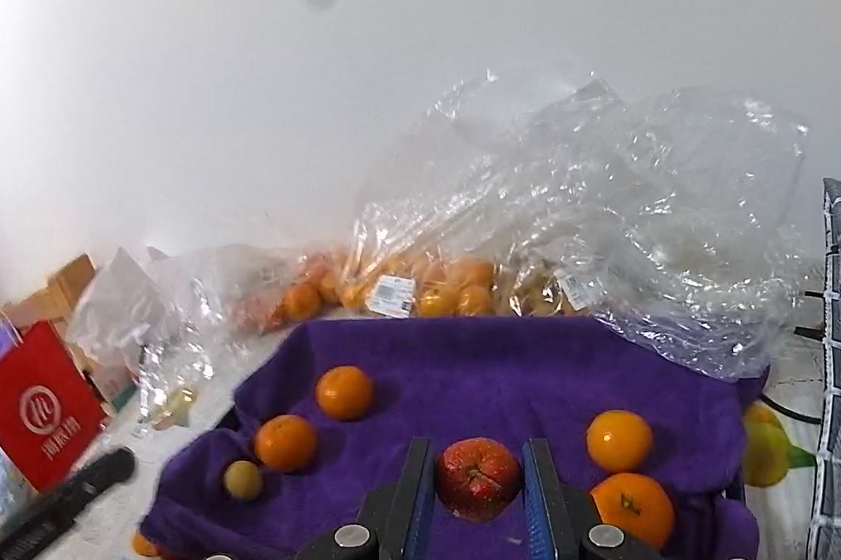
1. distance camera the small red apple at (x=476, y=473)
10.7 centimeters
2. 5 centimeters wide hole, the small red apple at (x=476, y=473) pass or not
Yes
